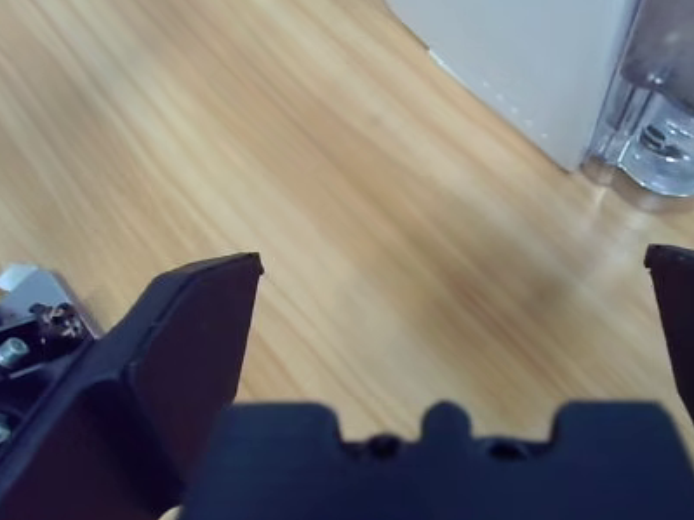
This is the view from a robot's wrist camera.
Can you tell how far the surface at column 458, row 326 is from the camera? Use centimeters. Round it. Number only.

29

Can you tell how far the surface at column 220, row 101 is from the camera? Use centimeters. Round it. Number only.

37

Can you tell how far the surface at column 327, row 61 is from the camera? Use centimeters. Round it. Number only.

36

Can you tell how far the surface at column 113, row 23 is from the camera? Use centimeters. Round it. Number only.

42

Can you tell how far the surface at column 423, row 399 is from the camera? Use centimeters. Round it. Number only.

28

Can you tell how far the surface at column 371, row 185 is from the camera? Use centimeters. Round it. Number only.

33

